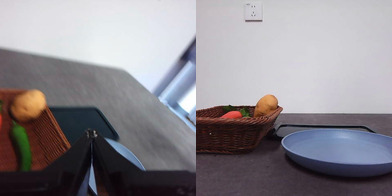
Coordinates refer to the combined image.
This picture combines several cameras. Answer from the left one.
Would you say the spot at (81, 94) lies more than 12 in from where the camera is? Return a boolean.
true
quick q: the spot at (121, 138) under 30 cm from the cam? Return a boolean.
false
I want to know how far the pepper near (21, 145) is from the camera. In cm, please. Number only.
36.7
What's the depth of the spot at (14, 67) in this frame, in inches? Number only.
25.4
